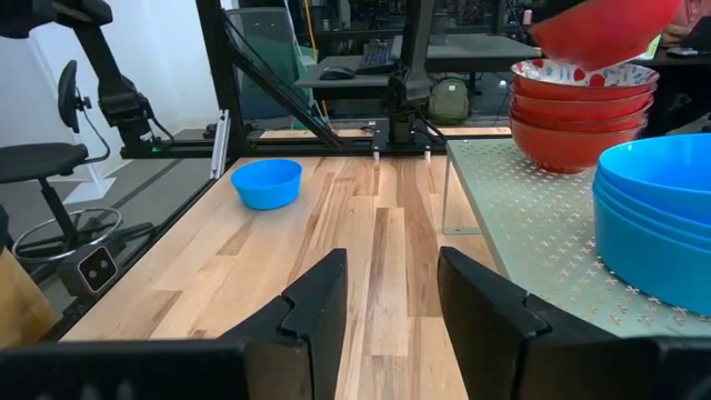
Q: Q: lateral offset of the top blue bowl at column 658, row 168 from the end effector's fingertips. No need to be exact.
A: 185 mm right
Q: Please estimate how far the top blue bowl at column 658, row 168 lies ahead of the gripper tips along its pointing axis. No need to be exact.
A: approximately 134 mm
